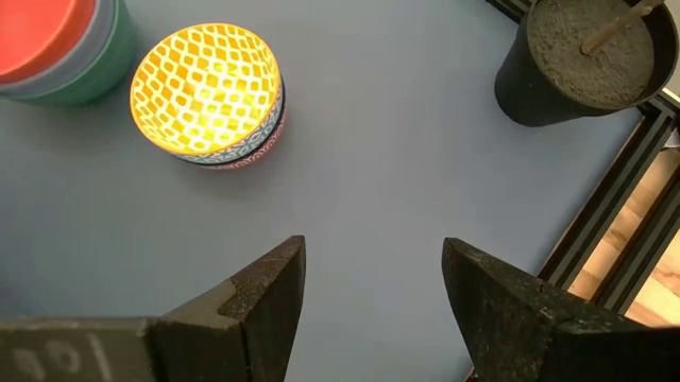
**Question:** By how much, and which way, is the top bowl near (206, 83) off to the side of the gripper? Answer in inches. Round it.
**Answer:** 5 inches to the left.

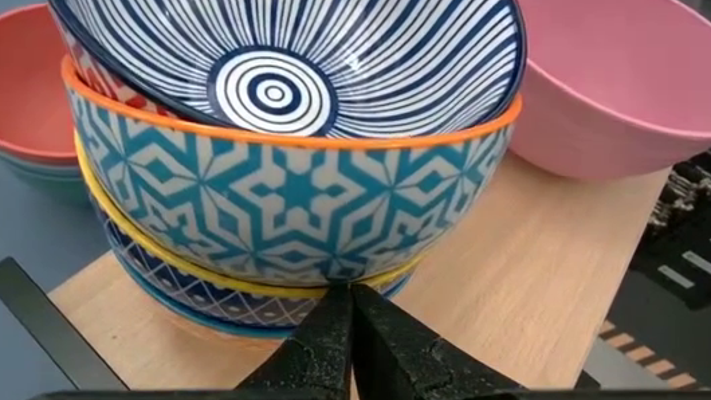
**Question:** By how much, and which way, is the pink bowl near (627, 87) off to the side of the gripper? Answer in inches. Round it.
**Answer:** 8 inches to the right.

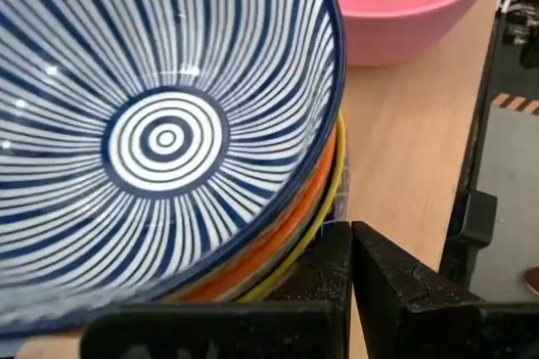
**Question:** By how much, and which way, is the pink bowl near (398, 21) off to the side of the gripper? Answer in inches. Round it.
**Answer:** 1 inch to the right.

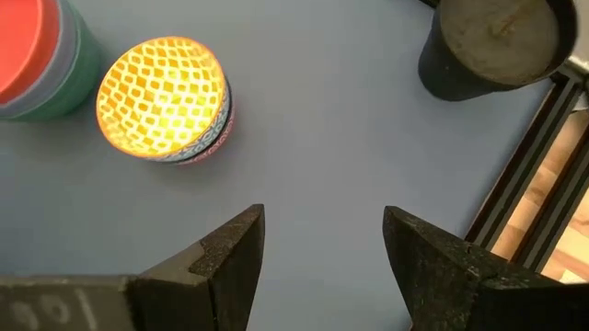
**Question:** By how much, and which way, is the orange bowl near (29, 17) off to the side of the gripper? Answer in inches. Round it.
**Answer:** 9 inches to the left.

